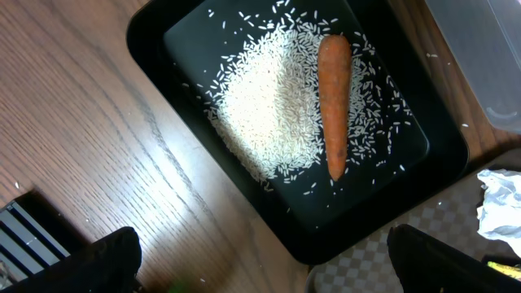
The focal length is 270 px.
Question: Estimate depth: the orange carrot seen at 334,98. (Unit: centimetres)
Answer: 22.8 centimetres

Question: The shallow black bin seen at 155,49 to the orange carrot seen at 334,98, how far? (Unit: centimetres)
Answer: 16.4 centimetres

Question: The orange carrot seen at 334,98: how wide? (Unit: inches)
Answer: 1.0 inches

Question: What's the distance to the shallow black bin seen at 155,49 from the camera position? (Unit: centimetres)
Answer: 23.5 centimetres

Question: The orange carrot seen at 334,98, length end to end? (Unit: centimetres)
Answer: 13.5 centimetres

